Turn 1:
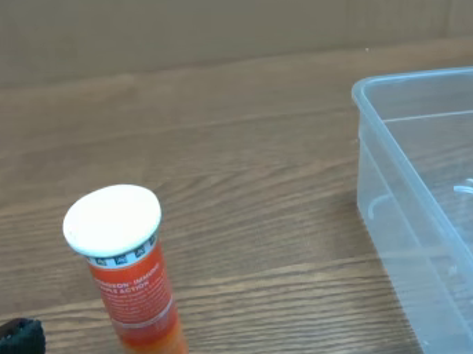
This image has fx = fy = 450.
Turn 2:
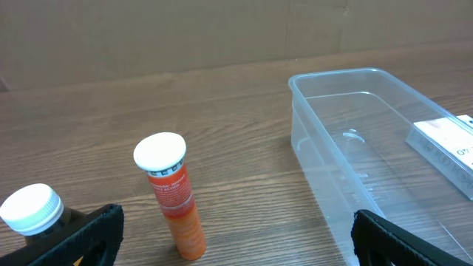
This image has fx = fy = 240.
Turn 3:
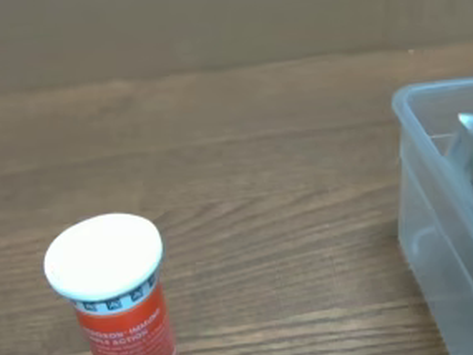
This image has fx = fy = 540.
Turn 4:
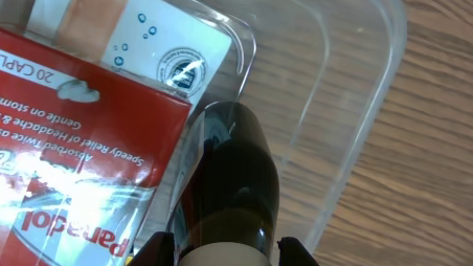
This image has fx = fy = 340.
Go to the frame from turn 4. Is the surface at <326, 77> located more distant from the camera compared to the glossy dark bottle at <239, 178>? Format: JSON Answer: {"estimate": true}
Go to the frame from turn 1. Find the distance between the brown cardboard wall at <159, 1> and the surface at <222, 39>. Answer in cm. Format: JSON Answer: {"estimate_cm": 9}
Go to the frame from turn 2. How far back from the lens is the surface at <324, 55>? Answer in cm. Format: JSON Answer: {"estimate_cm": 62}
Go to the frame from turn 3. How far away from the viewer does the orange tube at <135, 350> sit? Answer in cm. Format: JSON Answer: {"estimate_cm": 17}
